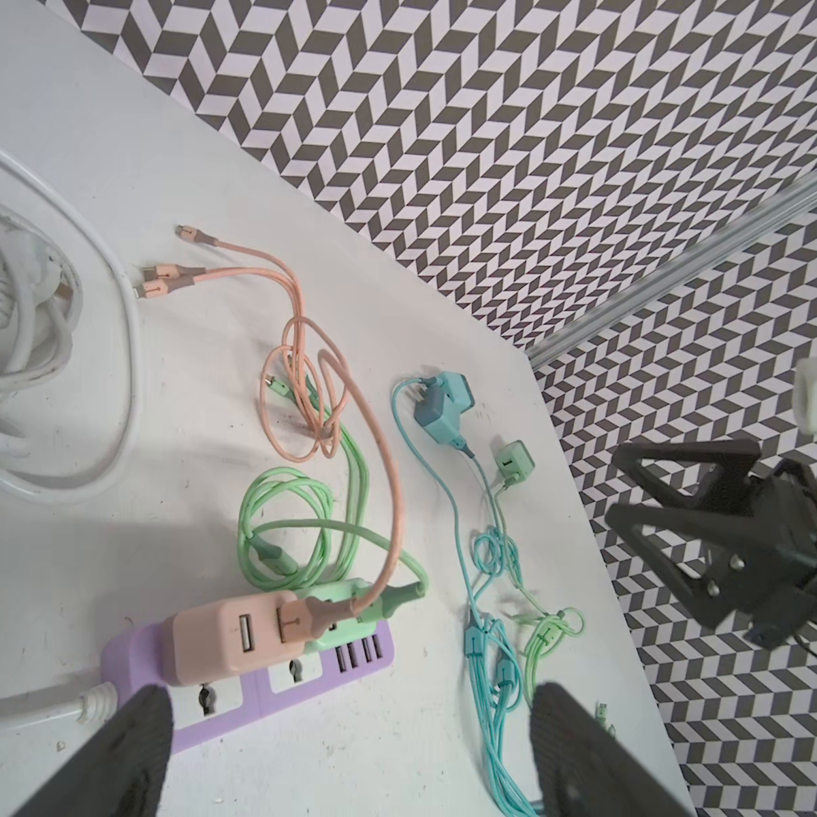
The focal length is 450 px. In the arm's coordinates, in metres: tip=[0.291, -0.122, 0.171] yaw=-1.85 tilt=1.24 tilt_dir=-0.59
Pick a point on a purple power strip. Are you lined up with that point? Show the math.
Purple power strip: pixel (131, 656)
Spot straight below the gripper: (86, 771)
Offset right in the picture: about -0.004 m
Offset up in the picture: about 0.034 m
Picture right, in the arm's axes = (cos(yaw), sin(yaw)) = (cos(-1.85), sin(-1.85)) = (-0.276, -0.961)
Picture up, in the arm's axes = (-sin(yaw), cos(yaw)) = (0.961, -0.276)
Move = offset right * picture right + offset up * picture up = -0.004 * (-0.276, -0.961) + 0.034 * (0.961, -0.276) = (0.034, -0.006) m
New position = tip + move = (0.291, -0.122) + (0.034, -0.006) = (0.325, -0.128) m
Distance to move = sqrt(0.034^2 + (-0.006)^2) = 0.035 m
Lined up (within 0.02 m)? 0.035 >= 0.02, so no
